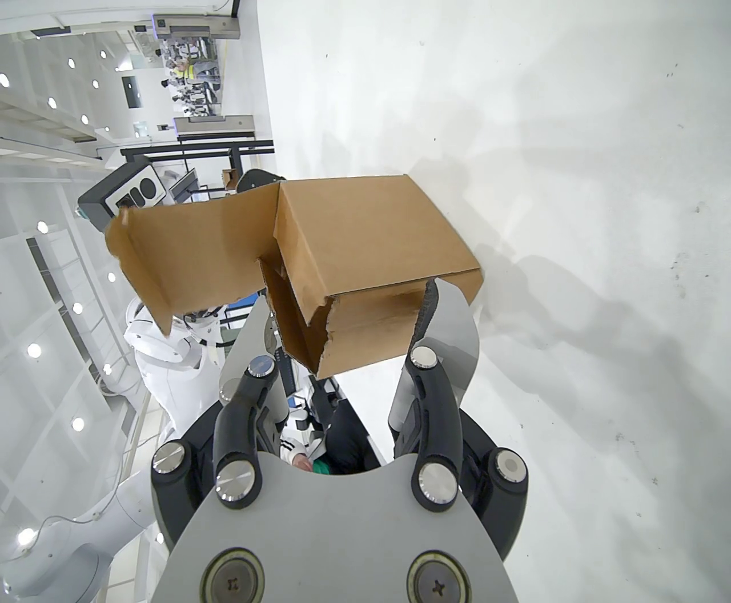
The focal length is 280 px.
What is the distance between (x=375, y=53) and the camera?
17.9 cm

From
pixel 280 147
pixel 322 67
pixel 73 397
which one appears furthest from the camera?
pixel 73 397

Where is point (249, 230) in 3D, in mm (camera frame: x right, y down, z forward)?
(-58, -35, 160)

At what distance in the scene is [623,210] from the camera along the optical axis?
0.082 meters

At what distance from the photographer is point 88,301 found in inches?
152.78

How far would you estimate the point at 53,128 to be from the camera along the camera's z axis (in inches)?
131.93

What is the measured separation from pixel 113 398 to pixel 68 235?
2.458m

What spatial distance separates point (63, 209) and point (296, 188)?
17.603 ft

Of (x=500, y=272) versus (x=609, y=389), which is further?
(x=500, y=272)

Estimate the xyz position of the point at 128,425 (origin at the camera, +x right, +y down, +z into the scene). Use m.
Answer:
(-3.379, 2.055, 4.134)

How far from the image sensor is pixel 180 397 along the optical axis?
38.9 cm

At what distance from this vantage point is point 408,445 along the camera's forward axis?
0.255 ft

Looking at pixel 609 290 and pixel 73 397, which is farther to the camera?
pixel 73 397

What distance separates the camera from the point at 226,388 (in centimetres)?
8.5

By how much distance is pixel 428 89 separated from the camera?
0.486 ft

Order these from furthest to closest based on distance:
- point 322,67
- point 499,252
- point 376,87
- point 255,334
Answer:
point 322,67, point 376,87, point 499,252, point 255,334

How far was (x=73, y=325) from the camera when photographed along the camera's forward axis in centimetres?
371.8

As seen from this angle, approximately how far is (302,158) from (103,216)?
22.5cm

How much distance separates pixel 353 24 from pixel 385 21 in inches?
1.71

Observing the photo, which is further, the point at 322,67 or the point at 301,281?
the point at 322,67

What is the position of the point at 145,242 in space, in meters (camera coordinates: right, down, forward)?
(-0.102, -0.024, 0.138)

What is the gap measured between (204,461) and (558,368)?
13.3 cm

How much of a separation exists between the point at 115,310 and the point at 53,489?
95.04 inches
